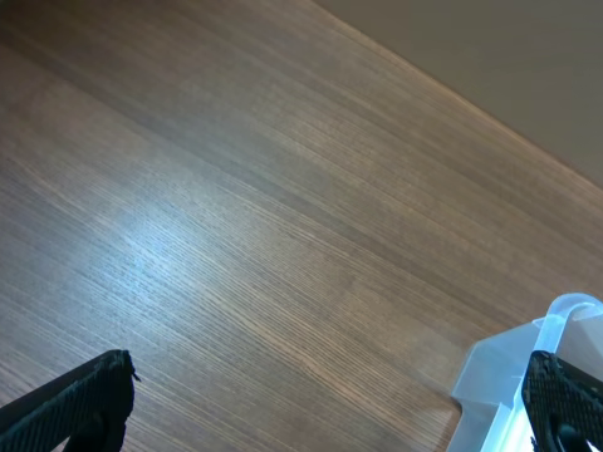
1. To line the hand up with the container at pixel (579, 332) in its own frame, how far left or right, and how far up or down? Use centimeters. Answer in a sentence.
Move the gripper 19 centimeters to the right and 13 centimeters down.
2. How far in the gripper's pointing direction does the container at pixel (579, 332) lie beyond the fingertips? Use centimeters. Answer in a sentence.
In the pointing direction, the distance still to close between the jaws and the container at pixel (579, 332) is 17 centimeters.
